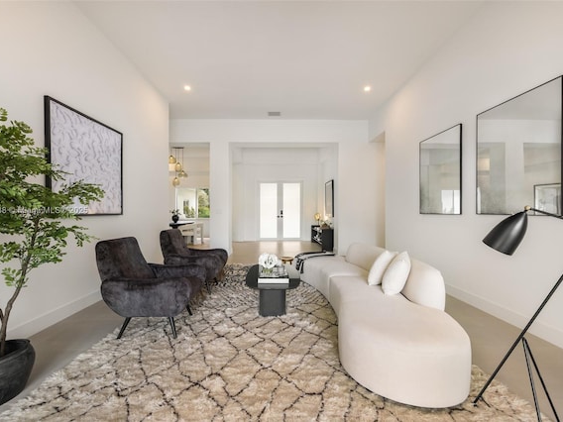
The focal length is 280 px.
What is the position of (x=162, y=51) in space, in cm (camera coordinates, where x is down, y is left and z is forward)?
(-211, 158, 361)

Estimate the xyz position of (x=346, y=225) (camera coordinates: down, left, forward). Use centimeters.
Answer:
(35, -156, 666)

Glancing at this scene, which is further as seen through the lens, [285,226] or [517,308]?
[285,226]

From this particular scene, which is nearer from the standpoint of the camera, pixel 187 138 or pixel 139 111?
pixel 139 111

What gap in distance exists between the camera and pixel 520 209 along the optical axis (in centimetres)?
253

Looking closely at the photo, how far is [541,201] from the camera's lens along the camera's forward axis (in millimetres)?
2361

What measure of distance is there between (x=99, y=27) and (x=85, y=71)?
60 cm

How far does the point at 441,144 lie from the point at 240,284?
11.3 feet

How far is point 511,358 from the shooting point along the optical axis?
211cm

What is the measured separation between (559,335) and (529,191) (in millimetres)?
1198

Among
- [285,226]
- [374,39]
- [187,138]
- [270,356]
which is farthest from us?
[285,226]

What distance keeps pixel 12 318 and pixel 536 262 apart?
4.50 m

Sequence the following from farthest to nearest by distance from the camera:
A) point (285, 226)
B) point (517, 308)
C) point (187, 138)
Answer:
point (285, 226), point (187, 138), point (517, 308)

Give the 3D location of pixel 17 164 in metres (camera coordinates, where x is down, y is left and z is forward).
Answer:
(-0.25, 1.45, 1.49)

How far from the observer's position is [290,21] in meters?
3.05

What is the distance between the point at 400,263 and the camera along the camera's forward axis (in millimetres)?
2412

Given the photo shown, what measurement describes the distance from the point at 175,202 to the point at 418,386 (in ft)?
34.9

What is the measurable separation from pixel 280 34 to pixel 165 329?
3.44 meters

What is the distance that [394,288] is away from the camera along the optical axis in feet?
7.81

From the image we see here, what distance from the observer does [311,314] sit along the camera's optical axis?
9.49ft

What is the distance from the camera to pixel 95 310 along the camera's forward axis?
302cm

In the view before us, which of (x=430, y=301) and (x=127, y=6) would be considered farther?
(x=127, y=6)

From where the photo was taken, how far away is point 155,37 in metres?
3.31
